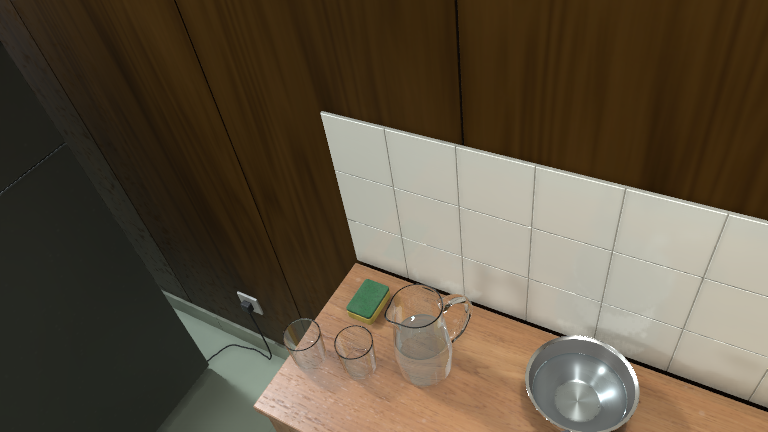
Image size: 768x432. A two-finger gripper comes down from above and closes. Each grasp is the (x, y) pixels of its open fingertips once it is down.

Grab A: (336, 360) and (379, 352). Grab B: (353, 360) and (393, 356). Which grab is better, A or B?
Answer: A

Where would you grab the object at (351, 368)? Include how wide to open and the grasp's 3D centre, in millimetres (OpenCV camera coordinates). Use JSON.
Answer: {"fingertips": [[337, 362], [378, 359]], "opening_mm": 84, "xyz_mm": [-53, 294, 1247]}

